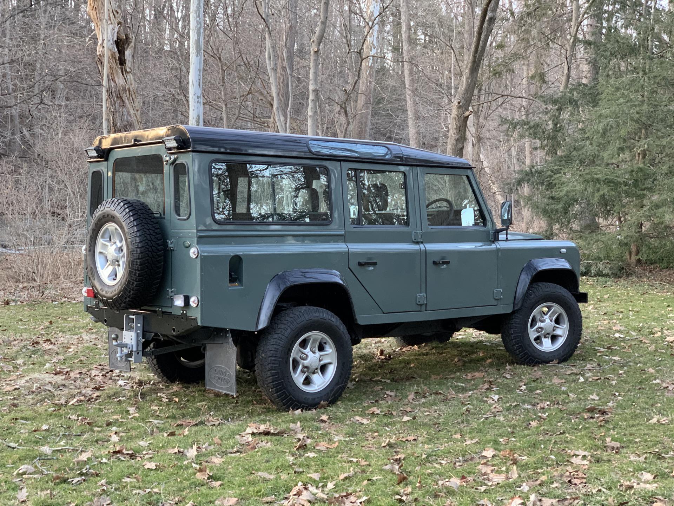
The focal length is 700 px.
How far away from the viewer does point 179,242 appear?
563cm

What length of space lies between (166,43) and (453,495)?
24.9m

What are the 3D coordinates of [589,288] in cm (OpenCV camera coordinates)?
(562, 79, 1562)

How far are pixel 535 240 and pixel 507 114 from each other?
1103 inches

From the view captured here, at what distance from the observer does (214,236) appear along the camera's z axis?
5.63 m

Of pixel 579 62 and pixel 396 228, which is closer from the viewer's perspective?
pixel 396 228

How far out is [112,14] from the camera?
41.1 feet

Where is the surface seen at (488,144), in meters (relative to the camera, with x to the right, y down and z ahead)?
(8.06, -5.77, 37.28)

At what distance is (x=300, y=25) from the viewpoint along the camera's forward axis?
87.1 ft

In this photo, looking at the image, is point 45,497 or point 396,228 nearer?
point 45,497

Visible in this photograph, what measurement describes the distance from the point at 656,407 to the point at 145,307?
174 inches

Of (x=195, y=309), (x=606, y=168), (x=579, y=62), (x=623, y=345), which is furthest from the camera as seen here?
(x=579, y=62)

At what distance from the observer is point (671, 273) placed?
58.1ft

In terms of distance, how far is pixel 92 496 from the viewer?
13.6ft

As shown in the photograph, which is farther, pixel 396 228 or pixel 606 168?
pixel 606 168

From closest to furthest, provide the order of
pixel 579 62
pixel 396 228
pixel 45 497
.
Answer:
pixel 45 497 → pixel 396 228 → pixel 579 62

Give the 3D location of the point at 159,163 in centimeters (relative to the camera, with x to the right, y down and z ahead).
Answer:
(-149, -75, 589)

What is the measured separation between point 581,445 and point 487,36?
470 inches

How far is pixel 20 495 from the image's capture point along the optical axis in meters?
4.12

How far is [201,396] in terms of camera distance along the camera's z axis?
6.72 m

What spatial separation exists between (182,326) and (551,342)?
14.7ft

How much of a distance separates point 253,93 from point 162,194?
1954cm

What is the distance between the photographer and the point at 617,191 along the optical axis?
15.7 m
